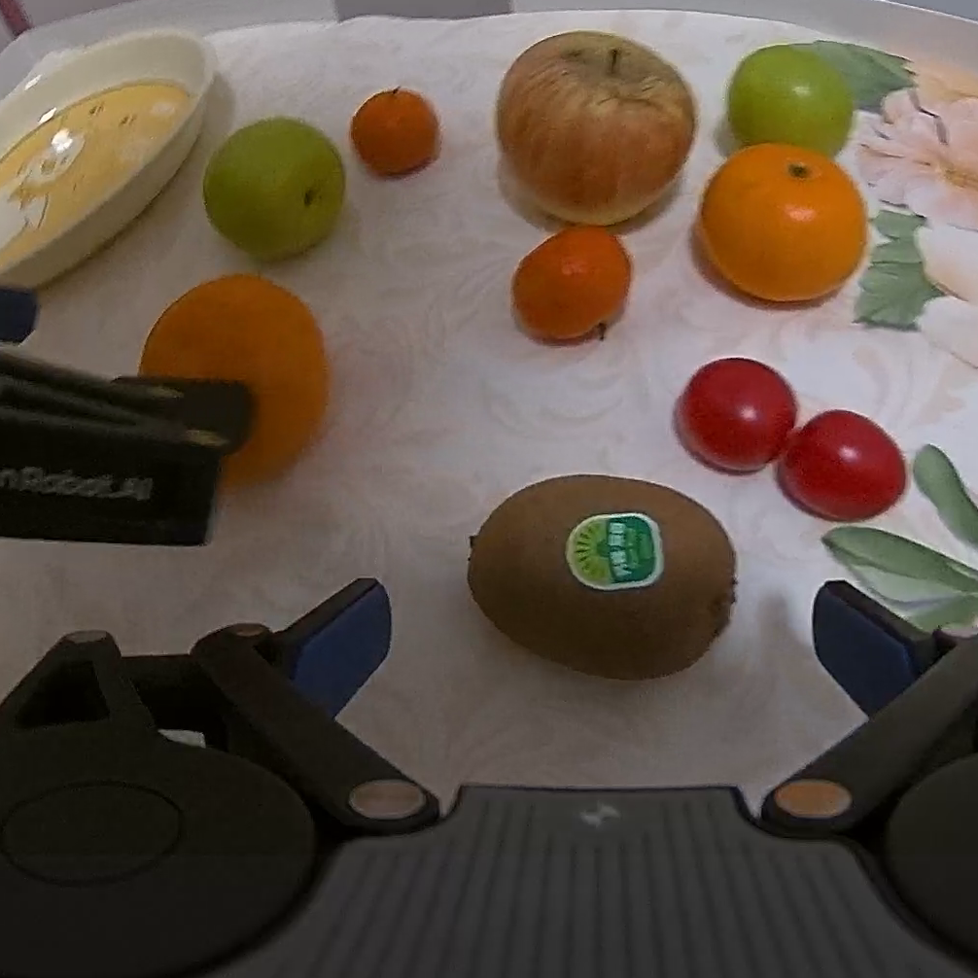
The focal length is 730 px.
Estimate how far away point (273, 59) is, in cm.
33.2
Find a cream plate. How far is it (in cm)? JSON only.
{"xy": [78, 151], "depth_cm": 29.9}
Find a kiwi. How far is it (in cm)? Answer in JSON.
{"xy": [612, 576], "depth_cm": 15.6}
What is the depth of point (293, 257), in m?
0.256
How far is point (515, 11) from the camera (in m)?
0.337
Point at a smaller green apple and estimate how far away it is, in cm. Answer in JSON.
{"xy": [277, 177], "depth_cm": 22.4}
